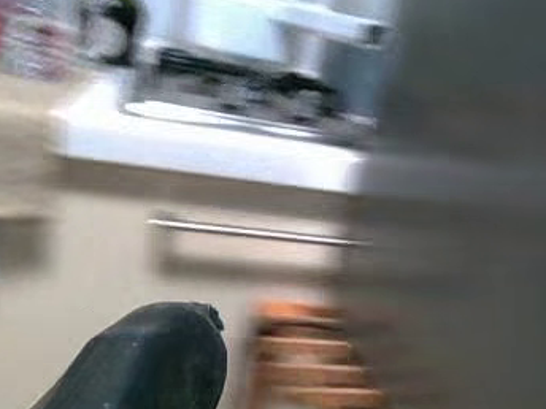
### Tell me how far into the scene the surface at 42,229 sits, measured from the camera. (in inches)
approximately 24.0 inches

### From the camera, how far is the surface at 23,208 (inches)?
approximately 22.7 inches

### closer to camera: the surface at 326,167 or the surface at 54,42?
the surface at 326,167

### How far is the surface at 54,42 away from the surface at 315,148 (inches)?
approximately 12.2 inches

